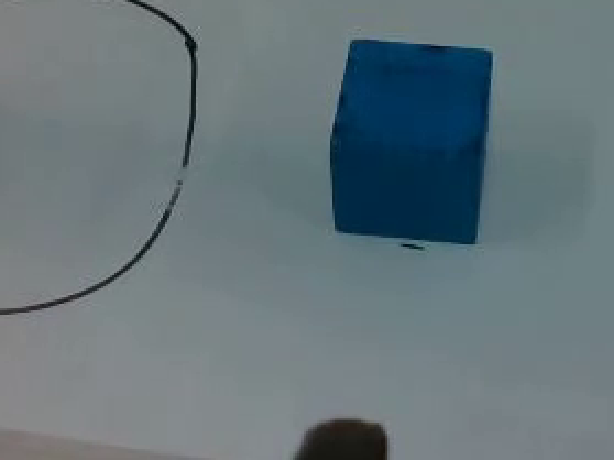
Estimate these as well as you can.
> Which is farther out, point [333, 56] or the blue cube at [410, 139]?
Point [333, 56].
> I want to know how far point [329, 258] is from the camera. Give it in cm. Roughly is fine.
Approximately 47 centimetres.
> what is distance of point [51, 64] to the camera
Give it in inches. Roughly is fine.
Approximately 21 inches.
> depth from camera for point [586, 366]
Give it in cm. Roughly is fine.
Approximately 43 centimetres.
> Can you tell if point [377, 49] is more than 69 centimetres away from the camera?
No.
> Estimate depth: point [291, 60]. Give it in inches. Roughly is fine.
Approximately 21 inches.
